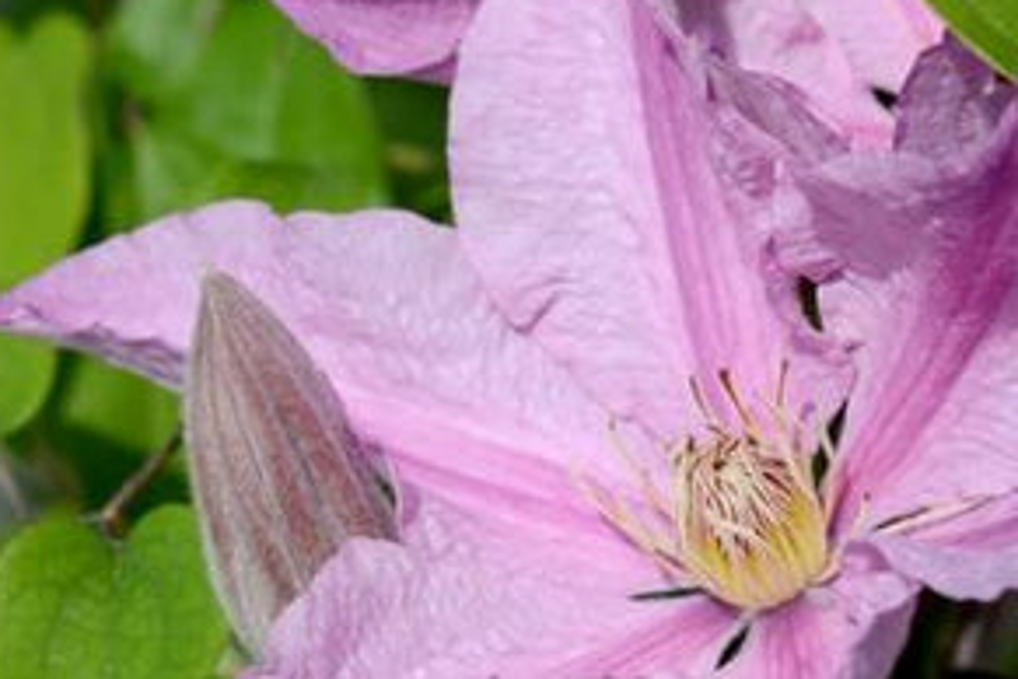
1. How far is the green bud sheath seen at <271, 460> to the pink petal seen at <613, 155>?
Roughly 50 mm.
2. Looking at the picture, what's the actual width of the flower center seen at <732, 509>?
Roughly 27 mm.
3. Find the true width of the green bud sheath seen at <271, 460>.
Roughly 17 mm.
